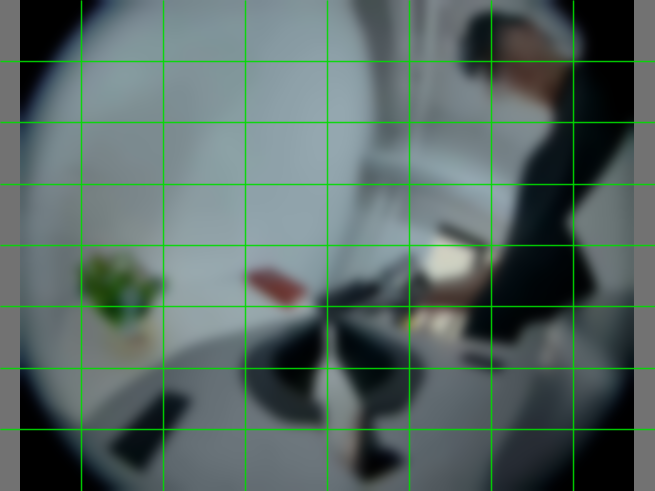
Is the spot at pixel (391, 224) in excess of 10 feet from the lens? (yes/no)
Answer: No.
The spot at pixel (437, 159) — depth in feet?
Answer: About 4.7 feet.
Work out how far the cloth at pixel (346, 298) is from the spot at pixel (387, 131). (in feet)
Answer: About 7.7 feet.
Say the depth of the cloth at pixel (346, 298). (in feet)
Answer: About 1.1 feet.
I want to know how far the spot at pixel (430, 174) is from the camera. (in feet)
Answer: About 4.0 feet.
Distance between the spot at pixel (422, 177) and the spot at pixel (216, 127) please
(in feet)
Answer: About 5.6 feet.
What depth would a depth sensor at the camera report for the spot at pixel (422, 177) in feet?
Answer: About 4.3 feet.
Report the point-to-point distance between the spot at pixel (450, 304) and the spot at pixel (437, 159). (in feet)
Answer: About 6.7 feet.
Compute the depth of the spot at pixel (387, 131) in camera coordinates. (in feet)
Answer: About 5.5 feet.
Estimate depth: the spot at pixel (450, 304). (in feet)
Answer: About 0.9 feet.
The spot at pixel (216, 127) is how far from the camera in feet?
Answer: About 0.9 feet.
